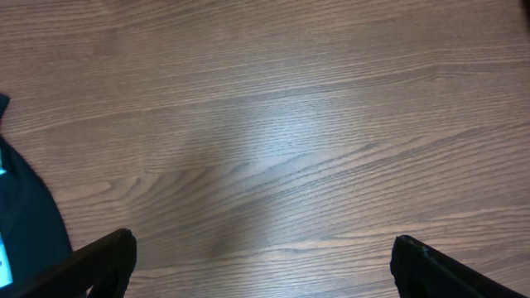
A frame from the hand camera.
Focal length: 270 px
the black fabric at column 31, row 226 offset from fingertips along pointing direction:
19.3 cm.
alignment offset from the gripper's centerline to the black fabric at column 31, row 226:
Left by 30.2 cm / down by 16.7 cm.
